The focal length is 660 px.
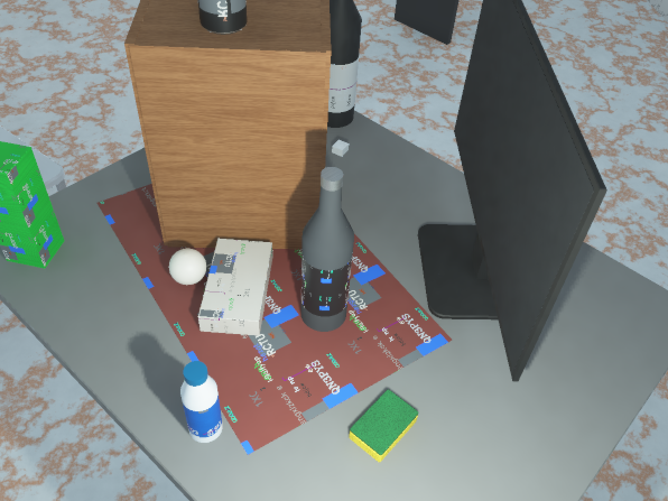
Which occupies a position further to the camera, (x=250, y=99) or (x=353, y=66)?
(x=353, y=66)

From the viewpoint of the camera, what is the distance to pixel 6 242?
1.108m

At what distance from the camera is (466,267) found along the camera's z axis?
1176 mm

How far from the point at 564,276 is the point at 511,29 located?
40.1 cm

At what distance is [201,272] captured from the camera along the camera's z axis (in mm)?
1102

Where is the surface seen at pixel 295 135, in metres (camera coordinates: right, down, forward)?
(-0.059, -0.176, 1.014)

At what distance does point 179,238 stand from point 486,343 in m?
0.557

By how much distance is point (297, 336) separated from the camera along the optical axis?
3.499 ft

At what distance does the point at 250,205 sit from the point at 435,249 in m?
0.344

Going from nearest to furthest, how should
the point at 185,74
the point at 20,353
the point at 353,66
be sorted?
1. the point at 185,74
2. the point at 353,66
3. the point at 20,353

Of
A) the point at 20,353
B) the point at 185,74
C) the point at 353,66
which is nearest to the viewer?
the point at 185,74

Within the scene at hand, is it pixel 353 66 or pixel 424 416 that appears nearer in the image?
pixel 424 416

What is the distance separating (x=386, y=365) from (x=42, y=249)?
605 millimetres

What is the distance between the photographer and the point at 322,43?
3.047 feet

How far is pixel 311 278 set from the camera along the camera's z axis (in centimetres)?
99.1

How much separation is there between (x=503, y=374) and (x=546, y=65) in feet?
1.565

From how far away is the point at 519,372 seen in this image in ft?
2.959

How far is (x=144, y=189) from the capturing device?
4.220ft

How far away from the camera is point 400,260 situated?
1.193 metres

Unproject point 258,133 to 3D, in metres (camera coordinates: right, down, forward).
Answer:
(-0.115, -0.177, 1.011)

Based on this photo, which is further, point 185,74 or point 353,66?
point 353,66

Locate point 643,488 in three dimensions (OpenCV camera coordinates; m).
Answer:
(0.884, 0.678, 1.877)

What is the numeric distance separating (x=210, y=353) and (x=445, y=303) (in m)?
0.397
